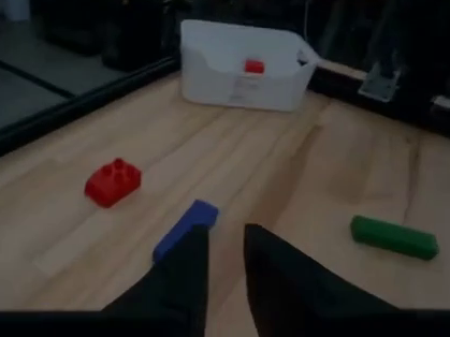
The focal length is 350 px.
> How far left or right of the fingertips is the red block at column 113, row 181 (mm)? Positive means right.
-89
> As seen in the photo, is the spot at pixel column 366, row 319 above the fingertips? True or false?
false
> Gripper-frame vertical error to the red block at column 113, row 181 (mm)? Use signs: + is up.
-58
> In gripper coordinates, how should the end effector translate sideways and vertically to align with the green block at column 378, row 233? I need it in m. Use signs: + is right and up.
(+0.162, -0.102)
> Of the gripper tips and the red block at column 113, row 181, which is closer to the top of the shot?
the red block at column 113, row 181
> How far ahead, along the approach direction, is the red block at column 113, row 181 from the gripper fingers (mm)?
214
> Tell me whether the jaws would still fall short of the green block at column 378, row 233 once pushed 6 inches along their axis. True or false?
true
